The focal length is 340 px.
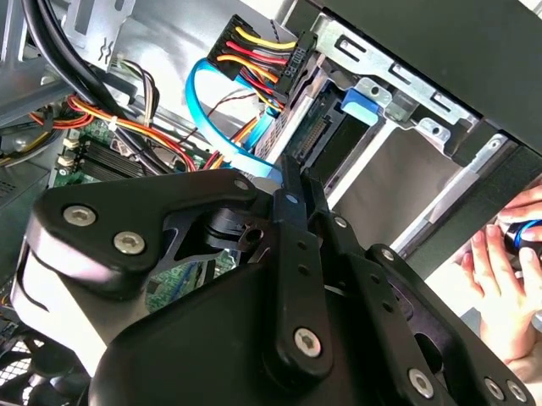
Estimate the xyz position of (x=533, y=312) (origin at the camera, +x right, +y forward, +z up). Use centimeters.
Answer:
(29.0, 36.6, -12.3)

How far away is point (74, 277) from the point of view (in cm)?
6.7

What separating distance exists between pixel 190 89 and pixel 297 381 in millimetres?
140

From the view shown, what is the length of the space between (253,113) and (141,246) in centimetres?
25.5

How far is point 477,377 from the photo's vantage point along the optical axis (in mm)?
78

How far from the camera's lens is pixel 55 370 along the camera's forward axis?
0.316m

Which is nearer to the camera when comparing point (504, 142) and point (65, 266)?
point (65, 266)

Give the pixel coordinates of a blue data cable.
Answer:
(228, 149)

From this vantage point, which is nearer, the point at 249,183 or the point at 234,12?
the point at 249,183

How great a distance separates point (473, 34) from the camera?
12.0cm

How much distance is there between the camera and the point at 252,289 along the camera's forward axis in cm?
8.1

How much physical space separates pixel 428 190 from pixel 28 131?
34.0 cm

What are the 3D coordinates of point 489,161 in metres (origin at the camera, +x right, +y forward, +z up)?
(0.099, 0.150, 0.018)

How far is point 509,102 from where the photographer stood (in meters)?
0.132

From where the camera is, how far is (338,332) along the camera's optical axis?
8.0 cm

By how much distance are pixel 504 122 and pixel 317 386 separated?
13.2 cm

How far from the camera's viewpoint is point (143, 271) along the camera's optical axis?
0.224 feet

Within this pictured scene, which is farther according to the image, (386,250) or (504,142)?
(504,142)
